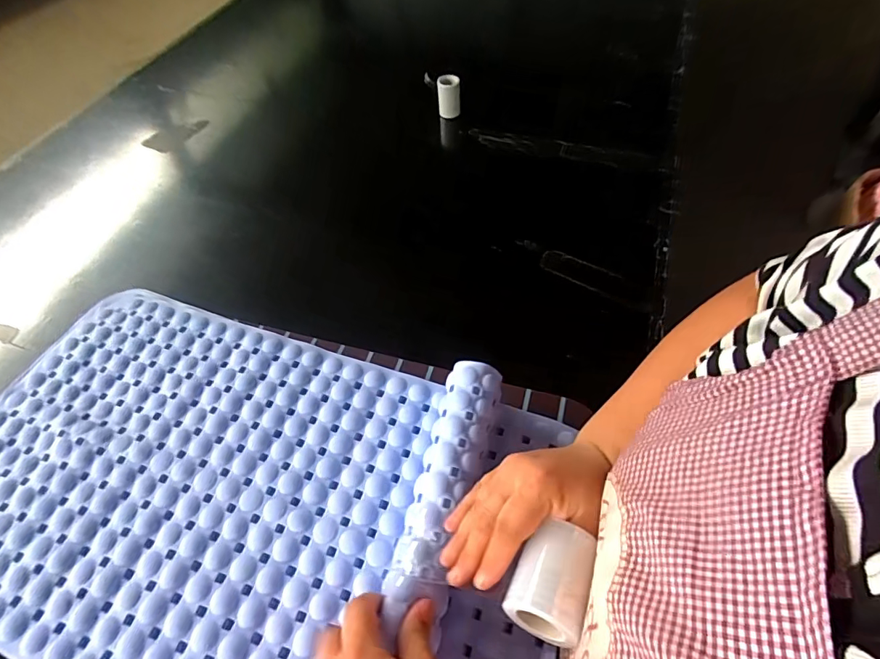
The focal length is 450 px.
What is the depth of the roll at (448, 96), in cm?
87.9
